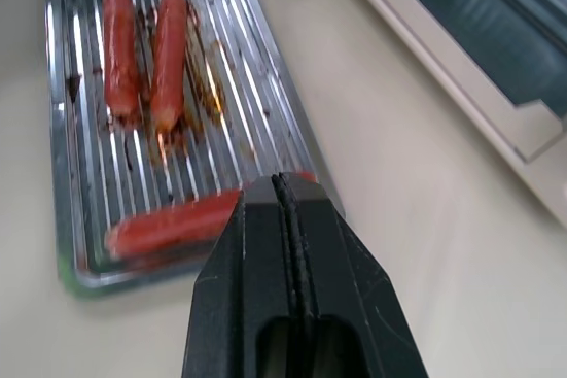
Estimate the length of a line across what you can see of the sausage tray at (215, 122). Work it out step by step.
True size ≈ 14.7 cm
Endpoints: (50, 131), (306, 118)
Size in the image = sqrt((306 - 50)^2 + (131 - 118)^2) = 256 px
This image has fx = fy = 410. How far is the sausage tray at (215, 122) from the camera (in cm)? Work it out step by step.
Depth = focal length * true size / size in the image = 410 * 14.7 / 256 = 23.5 cm
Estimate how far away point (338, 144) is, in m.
0.264
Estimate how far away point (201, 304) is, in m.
0.062
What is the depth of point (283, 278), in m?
0.062
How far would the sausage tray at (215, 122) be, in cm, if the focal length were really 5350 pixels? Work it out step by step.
Depth = focal length * true size / size in the image = 5350 * 14.7 / 256 = 307.2 cm
